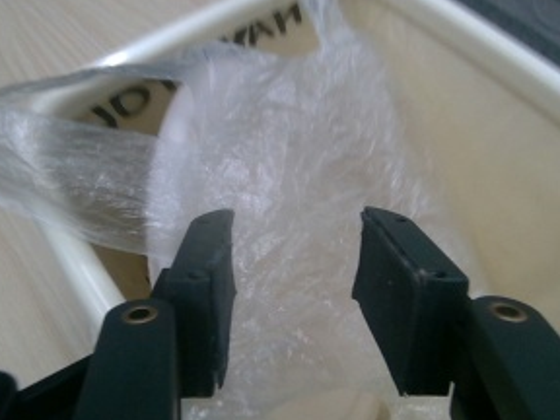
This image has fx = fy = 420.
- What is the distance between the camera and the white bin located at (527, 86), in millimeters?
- About 150mm
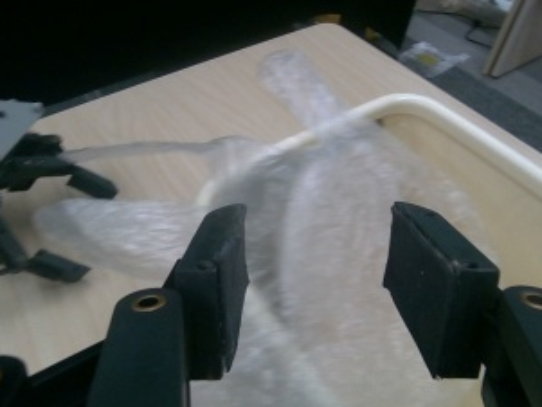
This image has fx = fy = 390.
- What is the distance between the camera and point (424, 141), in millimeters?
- About 237mm
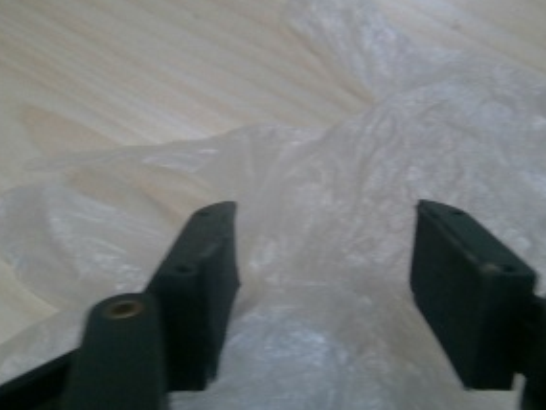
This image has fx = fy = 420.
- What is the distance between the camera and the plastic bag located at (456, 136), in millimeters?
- About 148mm
